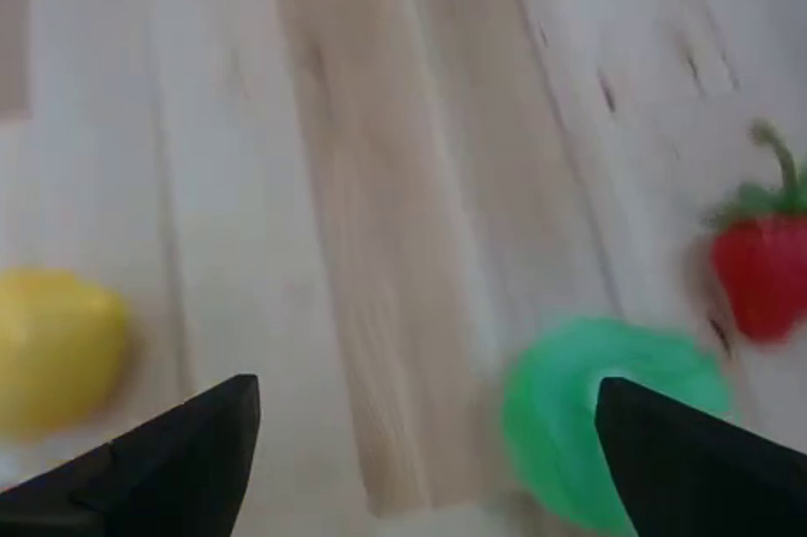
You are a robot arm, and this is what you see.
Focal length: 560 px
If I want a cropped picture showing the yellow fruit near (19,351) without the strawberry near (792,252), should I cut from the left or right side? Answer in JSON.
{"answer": "right"}
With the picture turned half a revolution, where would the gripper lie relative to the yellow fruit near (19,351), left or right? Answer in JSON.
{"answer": "left"}
